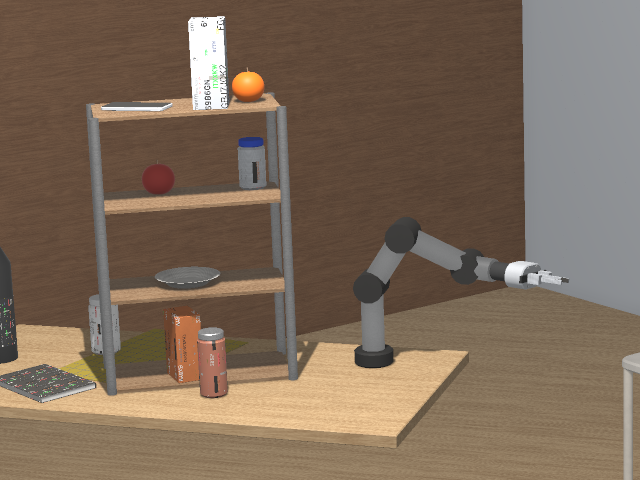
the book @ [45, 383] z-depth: 409 cm.
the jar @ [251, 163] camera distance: 407 cm.
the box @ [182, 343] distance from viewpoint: 405 cm.
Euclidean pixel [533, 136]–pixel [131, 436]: 248 cm.
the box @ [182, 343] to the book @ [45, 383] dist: 33 cm.
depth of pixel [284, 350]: 427 cm.
